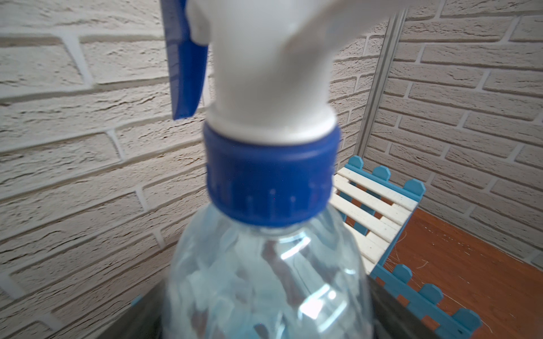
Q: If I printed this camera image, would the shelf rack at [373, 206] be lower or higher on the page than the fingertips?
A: higher
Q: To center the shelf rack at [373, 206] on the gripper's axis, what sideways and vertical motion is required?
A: 0.120 meters right, then 0.038 meters down
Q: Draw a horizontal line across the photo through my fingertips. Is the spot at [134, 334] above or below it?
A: below
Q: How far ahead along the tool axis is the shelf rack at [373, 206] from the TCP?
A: ~0.114 meters
